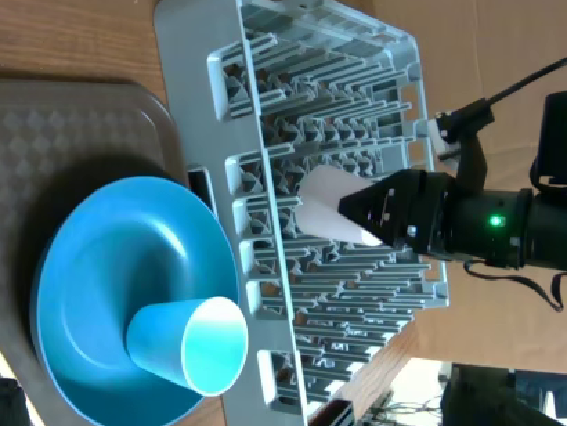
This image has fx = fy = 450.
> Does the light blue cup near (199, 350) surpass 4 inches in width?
Nope
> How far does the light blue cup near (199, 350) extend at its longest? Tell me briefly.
Judging from the image, the light blue cup near (199, 350) is about 3.9 inches long.
